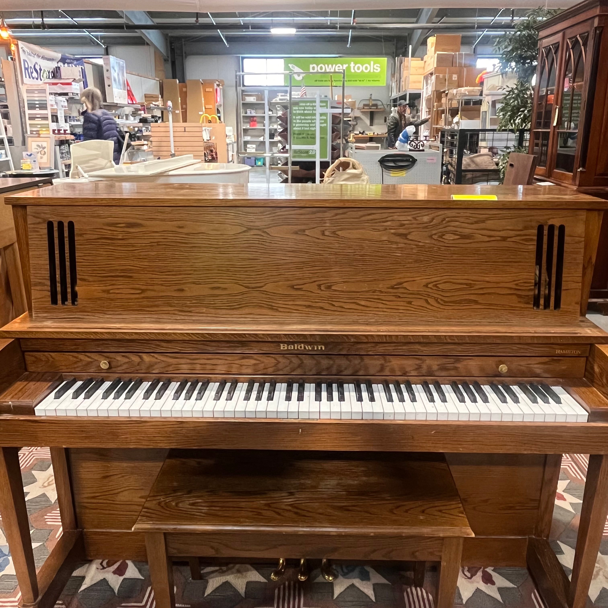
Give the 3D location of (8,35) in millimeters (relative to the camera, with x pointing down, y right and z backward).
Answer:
(-3645, -4005, -7477)

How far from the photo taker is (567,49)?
4469 mm

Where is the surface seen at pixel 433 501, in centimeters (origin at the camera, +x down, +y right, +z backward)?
(52, 34, -144)

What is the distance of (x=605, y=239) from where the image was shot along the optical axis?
4.27m

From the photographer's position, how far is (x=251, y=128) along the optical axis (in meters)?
15.2

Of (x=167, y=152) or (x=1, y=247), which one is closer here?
(x=1, y=247)

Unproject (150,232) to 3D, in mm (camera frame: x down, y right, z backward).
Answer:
(-201, -434, -1556)

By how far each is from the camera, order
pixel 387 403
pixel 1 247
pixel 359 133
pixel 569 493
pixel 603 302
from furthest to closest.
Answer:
1. pixel 359 133
2. pixel 603 302
3. pixel 1 247
4. pixel 569 493
5. pixel 387 403

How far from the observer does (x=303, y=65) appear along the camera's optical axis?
14289 mm

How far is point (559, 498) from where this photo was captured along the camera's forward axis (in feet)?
7.50

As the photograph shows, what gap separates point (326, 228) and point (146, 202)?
504mm

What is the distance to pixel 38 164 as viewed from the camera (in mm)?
6559

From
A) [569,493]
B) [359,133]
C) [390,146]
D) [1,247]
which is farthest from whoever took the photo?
[359,133]

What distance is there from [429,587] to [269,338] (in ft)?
3.45

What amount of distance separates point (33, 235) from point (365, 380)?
1.01 meters

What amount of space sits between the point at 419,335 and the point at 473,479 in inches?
25.5

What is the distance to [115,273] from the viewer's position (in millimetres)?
1574

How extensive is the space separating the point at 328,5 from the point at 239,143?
22.2ft

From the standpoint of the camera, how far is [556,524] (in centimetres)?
212

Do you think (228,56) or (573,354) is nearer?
(573,354)

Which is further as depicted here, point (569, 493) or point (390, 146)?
point (390, 146)

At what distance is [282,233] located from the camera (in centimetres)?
155

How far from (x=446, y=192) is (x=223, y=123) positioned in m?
11.4
